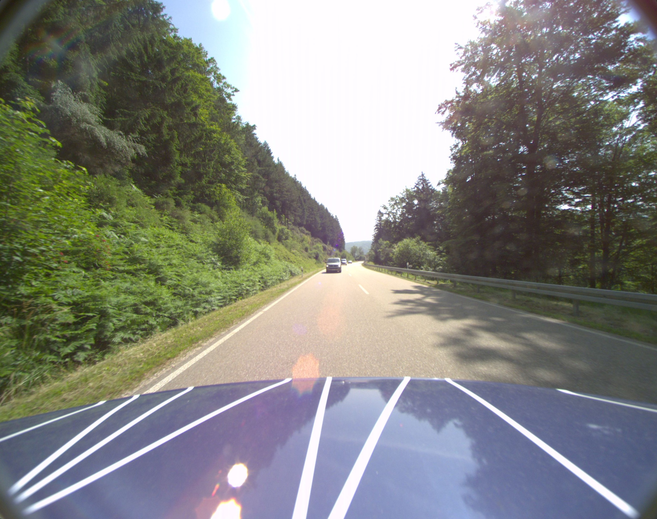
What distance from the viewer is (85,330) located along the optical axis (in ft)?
15.2

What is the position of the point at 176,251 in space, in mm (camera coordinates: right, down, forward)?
(-7592, -534, 11438)

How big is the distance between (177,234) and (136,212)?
3.78 m

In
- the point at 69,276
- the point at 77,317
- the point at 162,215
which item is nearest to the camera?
the point at 77,317

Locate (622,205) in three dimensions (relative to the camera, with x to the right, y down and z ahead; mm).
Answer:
(33232, -6356, 26182)

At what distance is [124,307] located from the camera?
5.38 meters

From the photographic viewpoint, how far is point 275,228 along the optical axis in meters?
42.7

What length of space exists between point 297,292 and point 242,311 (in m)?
4.65

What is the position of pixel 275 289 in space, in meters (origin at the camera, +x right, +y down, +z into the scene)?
(-3.43, 1.71, 14.53)

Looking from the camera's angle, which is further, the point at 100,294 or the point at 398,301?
the point at 398,301

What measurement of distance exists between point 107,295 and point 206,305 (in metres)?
3.11

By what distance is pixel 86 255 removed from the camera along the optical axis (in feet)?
18.7

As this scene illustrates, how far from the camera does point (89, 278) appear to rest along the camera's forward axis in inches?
249

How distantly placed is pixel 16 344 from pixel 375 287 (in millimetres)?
12796

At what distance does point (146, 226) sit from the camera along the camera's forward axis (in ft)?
34.4

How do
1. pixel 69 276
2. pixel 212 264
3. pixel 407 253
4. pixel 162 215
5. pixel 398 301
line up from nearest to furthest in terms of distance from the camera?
pixel 69 276
pixel 398 301
pixel 212 264
pixel 162 215
pixel 407 253

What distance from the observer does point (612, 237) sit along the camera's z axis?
3167 centimetres

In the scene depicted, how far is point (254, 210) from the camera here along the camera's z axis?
44459 millimetres

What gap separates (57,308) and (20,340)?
2.00ft

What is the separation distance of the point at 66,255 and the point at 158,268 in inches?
133

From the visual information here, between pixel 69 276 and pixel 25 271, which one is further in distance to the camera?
pixel 69 276

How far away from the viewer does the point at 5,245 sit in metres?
3.56

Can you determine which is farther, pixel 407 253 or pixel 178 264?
pixel 407 253
